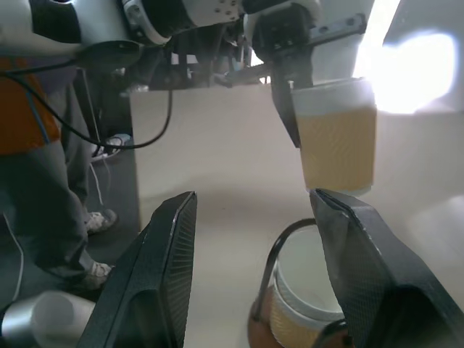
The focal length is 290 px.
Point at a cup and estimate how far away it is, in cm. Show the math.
Location: (336, 112)
Opposite edges: (301, 144), (375, 133)
Span in pixels = sqrt((375 - 301)^2 + (144 - 133)^2) = 75 px
True span: about 5.5 cm
Distance = focal length * true span / span in pixels = 290 * 5.5 / 75 = 21.3 cm
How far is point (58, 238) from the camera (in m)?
0.842
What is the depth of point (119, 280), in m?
0.062
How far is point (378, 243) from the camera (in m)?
0.065
